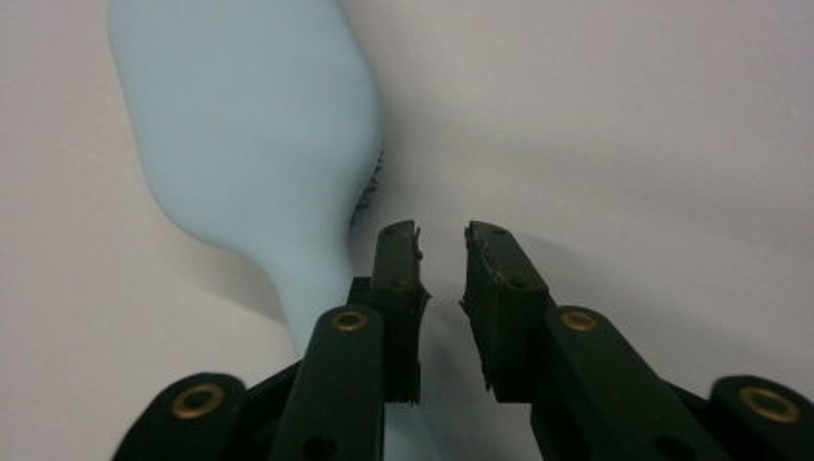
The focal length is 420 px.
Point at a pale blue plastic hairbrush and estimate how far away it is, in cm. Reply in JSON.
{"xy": [246, 75], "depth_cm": 11.5}
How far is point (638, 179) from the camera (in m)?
0.127
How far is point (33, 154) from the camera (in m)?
0.170
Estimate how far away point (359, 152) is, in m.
0.110
